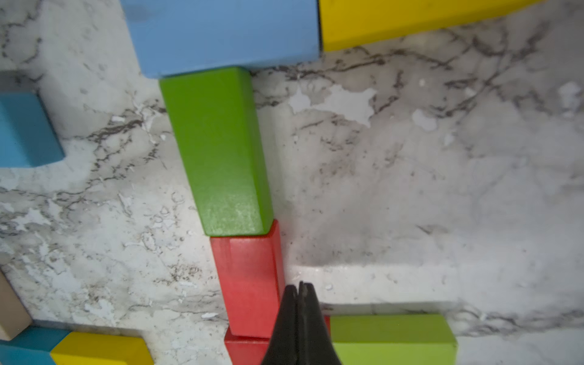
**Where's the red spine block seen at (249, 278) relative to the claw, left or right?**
left

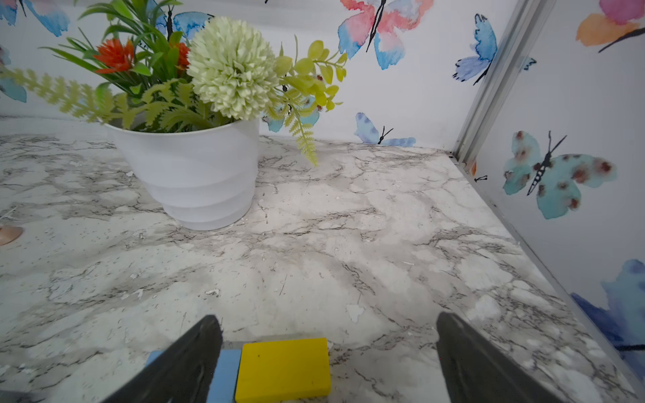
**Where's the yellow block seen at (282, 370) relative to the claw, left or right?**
left

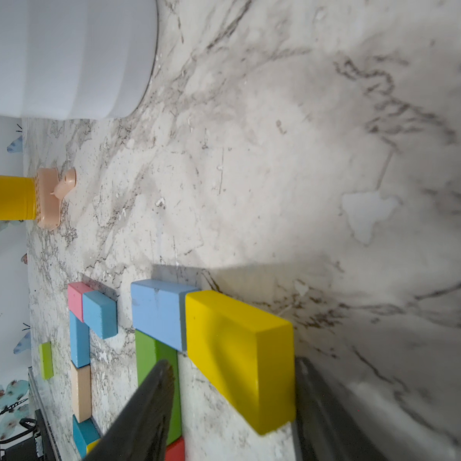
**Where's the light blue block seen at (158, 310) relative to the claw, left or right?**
left

